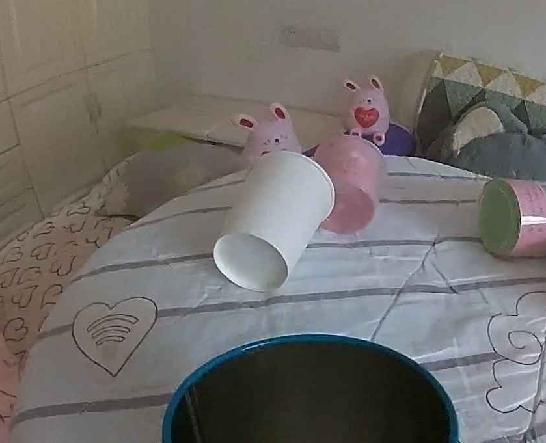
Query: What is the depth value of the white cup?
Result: around 25.6 cm
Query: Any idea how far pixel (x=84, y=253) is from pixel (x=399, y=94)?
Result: around 102.5 cm
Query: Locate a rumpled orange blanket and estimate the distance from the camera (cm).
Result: not in view
